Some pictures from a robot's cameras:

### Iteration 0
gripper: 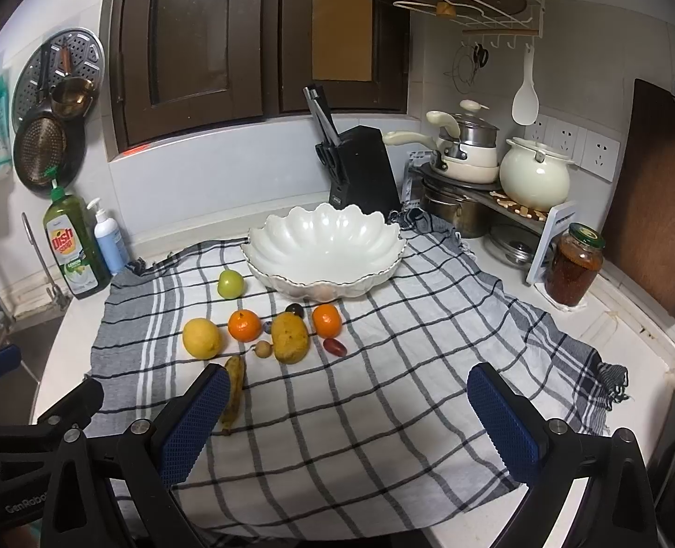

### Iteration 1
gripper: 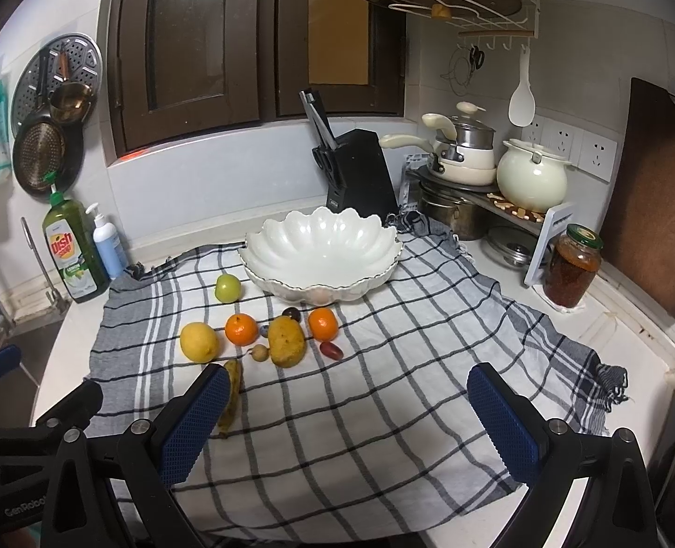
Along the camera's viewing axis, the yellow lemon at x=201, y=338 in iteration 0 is 13.3 inches out.

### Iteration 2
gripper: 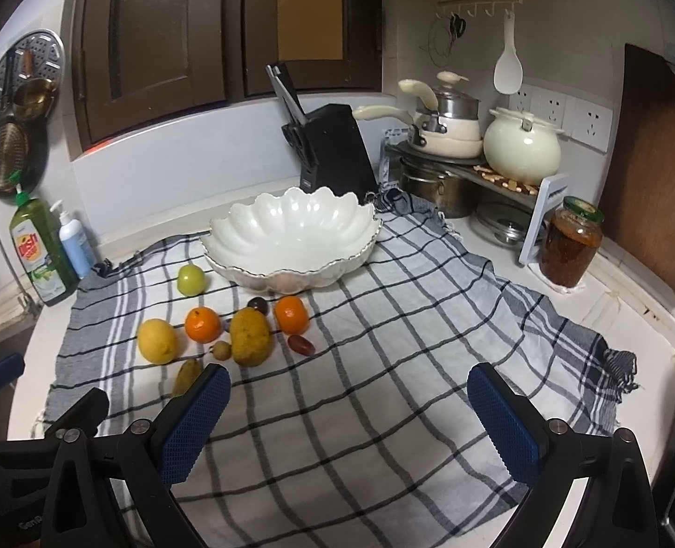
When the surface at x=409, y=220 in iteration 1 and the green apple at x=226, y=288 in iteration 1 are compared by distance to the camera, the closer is the green apple at x=226, y=288 in iteration 1.
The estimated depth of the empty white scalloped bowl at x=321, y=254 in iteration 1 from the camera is 22.8 inches.

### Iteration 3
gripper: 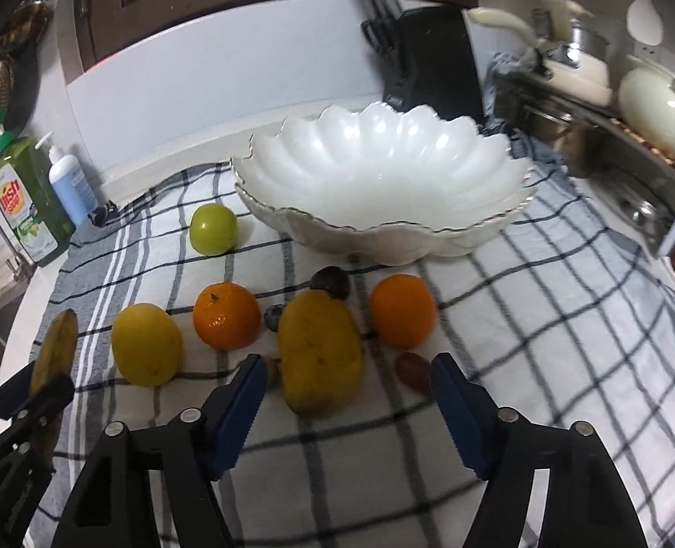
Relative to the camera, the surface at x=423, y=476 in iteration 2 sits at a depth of 7.9 inches.
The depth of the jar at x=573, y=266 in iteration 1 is 15.1 inches.
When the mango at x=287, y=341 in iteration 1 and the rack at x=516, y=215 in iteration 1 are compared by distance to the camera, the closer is the mango.
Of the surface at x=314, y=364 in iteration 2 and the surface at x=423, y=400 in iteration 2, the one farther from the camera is the surface at x=314, y=364 in iteration 2.
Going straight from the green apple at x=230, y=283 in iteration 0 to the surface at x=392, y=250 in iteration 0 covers 11.3 inches.
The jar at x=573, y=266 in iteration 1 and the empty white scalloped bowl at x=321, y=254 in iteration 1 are 19.3 inches apart.
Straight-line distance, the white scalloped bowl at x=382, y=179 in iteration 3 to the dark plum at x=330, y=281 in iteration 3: 6.9 inches.
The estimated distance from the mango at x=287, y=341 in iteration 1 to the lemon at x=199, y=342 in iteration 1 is 4.7 inches.
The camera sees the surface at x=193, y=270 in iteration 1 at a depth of 21.7 inches.
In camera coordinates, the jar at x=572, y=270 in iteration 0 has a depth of 15.4 inches.
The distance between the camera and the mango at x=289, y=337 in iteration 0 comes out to 14.0 inches.
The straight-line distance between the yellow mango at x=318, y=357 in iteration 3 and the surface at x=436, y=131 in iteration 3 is 12.5 inches.
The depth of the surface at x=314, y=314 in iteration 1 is 15.3 inches.
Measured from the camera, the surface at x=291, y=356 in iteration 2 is 12.6 inches away.
